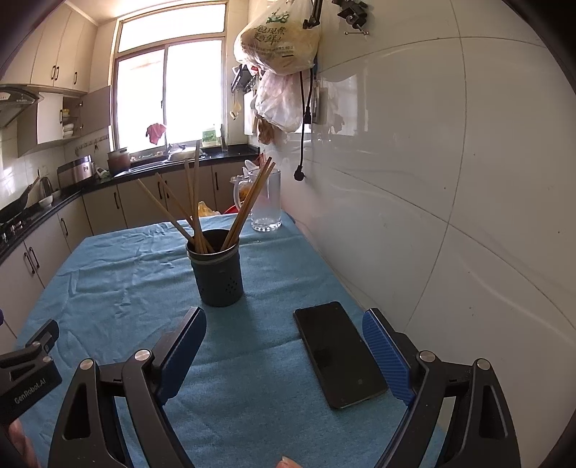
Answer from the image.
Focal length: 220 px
Operator: Does the point at (286, 415) lie farther from the camera than the point at (138, 293)?
Robot: No.
Operator: Tell me the distance between the camera and the cylindrical perforated dark holder at (217, 274). [centimetres] A rough figure will do.
Robot: Approximately 30 cm.
Operator: Check whether the distance from the camera to the flat black phone at (340, 355) is below 61 cm.
Robot: Yes.
Operator: I'd like to know how much farther the point at (420, 161) is than the point at (463, 299) from where the camera is. [centimetres] A rough figure will do.
Robot: Approximately 5 cm.
Operator: Estimate how far from the lens the point at (310, 190) is. [centimetres] A rough figure will do.
Robot: Approximately 74 cm.
Operator: Work out how far the point at (413, 279) is from the camera's viewpoint. [centimetres] A rough figure will do.
Robot: Approximately 35 cm.
Operator: For this image, determine the depth of the point at (123, 283). [centimetres] A rough figure will do.
Robot: Approximately 36 cm.
Operator: how far the flat black phone at (340, 355) from the point at (286, 415)
[centimetres] A rough figure will do.
Robot: Approximately 10 cm.
